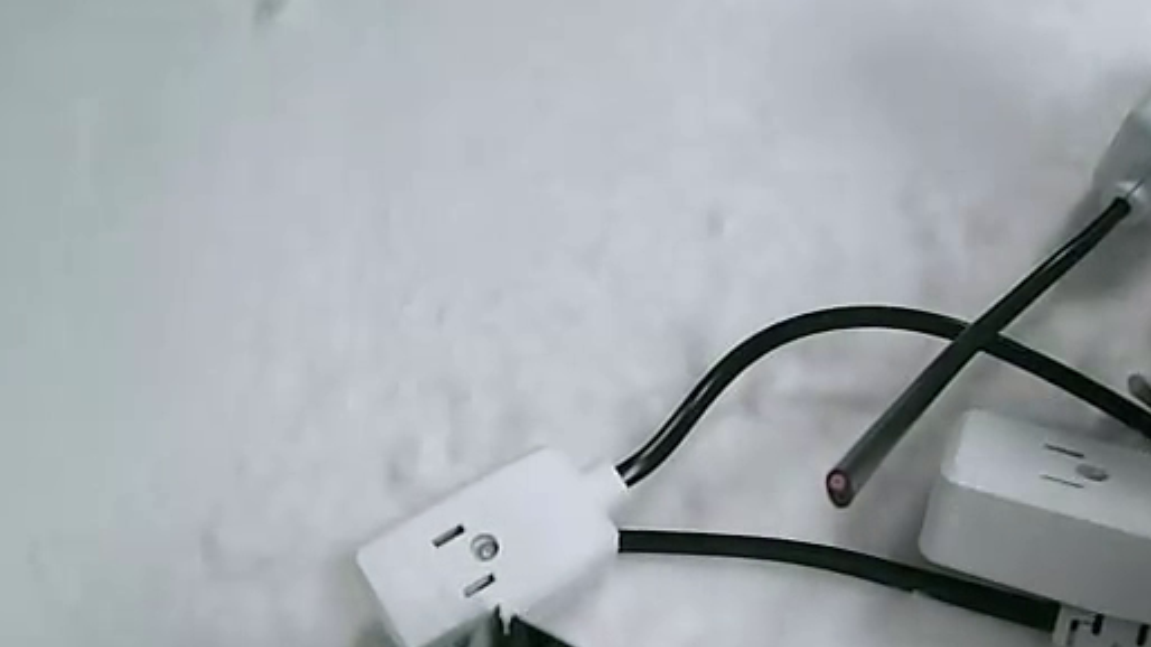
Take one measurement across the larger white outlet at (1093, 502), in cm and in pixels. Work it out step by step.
Actual span ≈ 2.8 cm
Endpoints: (1064, 604), (1111, 445)
Span in the image = √((1111 - 1064)² + (604 - 445)²) = 166 px
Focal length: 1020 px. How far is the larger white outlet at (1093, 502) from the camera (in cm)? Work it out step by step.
Depth = focal length × actual span / span in the image = 1020 × 2.8 / 166 = 17.2 cm
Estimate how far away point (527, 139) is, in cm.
23.9
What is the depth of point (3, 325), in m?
0.26
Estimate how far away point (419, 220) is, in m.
0.24
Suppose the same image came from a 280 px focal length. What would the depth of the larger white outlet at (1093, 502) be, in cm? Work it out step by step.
Depth = focal length × actual span / span in the image = 280 × 2.8 / 166 = 4.7 cm
